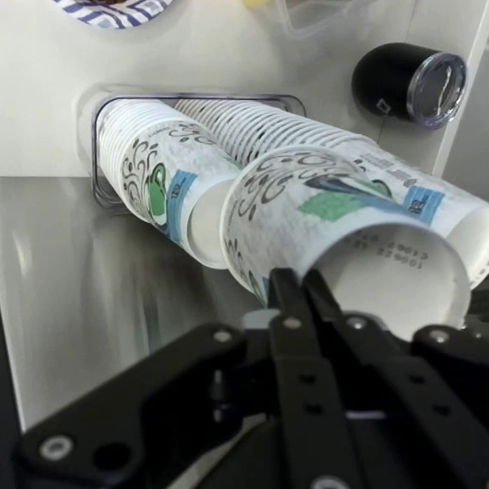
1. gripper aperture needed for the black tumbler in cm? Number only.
8.4
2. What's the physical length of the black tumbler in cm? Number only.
12.8
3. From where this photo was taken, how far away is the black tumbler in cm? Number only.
57.0
